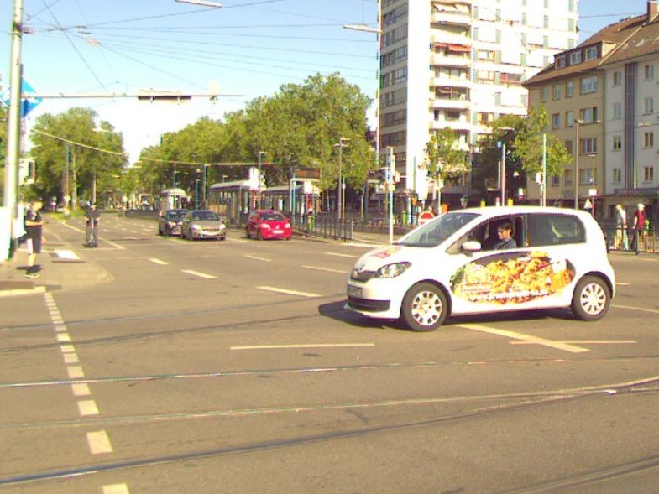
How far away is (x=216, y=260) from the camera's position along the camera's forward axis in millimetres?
22758

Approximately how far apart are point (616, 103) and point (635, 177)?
802 cm

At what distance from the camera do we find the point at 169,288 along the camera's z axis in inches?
576

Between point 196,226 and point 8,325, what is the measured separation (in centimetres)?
3139

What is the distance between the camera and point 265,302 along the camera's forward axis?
12366mm

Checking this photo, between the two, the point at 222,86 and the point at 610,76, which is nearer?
the point at 222,86

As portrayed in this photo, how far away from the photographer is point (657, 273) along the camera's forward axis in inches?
654

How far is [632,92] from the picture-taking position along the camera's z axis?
67.6 metres

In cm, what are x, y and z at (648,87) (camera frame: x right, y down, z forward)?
(2656, -1268, 6581)

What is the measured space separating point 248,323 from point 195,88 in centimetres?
2354

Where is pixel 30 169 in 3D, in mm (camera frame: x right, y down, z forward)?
(-10668, -2721, 30861)

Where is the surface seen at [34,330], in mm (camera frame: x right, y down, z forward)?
(-3268, 873, 9730)

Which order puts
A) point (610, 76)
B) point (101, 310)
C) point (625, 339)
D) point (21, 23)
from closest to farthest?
point (625, 339)
point (101, 310)
point (21, 23)
point (610, 76)

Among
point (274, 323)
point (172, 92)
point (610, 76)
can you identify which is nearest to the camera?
point (274, 323)

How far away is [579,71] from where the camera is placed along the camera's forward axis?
74.8 metres

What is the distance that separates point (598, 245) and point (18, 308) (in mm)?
7961

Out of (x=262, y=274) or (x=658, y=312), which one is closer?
(x=658, y=312)

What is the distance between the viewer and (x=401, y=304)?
10.0 metres

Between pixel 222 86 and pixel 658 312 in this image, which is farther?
pixel 222 86

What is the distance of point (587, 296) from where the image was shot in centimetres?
1075

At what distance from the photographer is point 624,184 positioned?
6694 centimetres

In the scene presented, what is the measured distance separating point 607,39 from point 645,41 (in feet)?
24.3

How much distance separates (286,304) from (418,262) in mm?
2366
